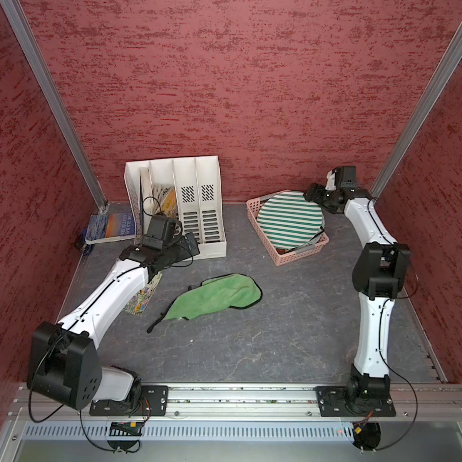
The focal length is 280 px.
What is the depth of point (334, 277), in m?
1.001
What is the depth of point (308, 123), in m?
0.974
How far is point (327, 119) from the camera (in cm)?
96.4
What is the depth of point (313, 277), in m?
1.008
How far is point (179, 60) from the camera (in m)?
0.819
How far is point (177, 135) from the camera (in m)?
1.010
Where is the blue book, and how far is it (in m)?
(97, 223), 1.134 m
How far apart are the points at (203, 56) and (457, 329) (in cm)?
107.9
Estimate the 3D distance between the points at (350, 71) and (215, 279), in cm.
78.7
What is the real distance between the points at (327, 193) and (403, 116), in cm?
38.9
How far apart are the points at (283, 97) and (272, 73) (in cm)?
8.8
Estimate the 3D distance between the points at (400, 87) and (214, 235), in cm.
79.8
